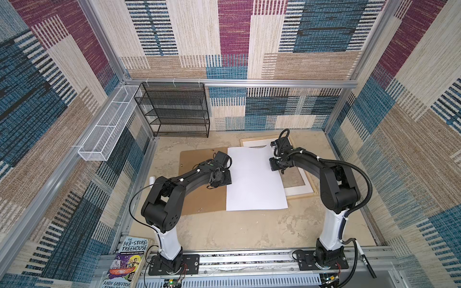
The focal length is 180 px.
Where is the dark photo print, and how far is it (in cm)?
(254, 186), 95.7 cm
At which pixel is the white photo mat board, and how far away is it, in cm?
(290, 191), 97.1 cm
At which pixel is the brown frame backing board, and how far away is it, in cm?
(190, 157), 113.1 cm
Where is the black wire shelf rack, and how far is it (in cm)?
(172, 109), 112.6 cm
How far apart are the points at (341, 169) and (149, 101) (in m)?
0.98
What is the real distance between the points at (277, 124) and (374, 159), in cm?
57.6
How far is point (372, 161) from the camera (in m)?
0.88
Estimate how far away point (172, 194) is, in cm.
49.4
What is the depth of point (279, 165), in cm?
89.5
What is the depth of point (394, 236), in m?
0.77
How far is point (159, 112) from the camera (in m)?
1.13
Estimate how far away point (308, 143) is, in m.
1.16
